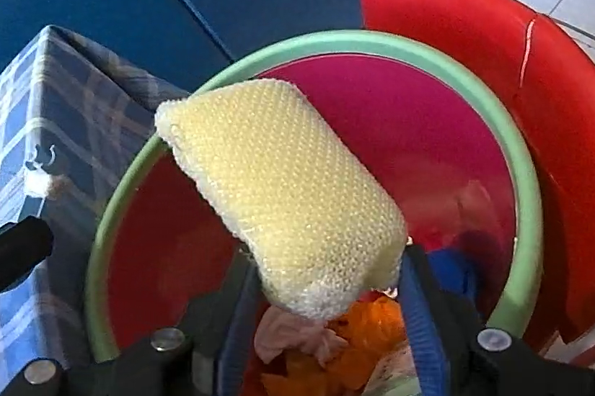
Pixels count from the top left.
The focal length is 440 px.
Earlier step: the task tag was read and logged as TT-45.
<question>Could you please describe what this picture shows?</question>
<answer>A gripper is holding a sponge over a round container with crumpled items inside, next to a checked cloth and a large red plastic object.</answer>
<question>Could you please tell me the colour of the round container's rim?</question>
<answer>Light green.</answer>
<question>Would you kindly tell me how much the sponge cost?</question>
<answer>Sorry, I can't tell from the photo.</answer>
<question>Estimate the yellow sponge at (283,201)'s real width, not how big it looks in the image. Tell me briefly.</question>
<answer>Around 4.2 cm, I'd say.</answer>
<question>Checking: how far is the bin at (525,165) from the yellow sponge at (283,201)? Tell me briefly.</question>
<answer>Just about 12.0 cm.</answer>
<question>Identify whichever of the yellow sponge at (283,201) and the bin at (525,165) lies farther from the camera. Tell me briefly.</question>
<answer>I think the bin.</answer>
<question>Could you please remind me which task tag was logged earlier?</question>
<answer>The task tag logged earlier was TT-45.</answer>
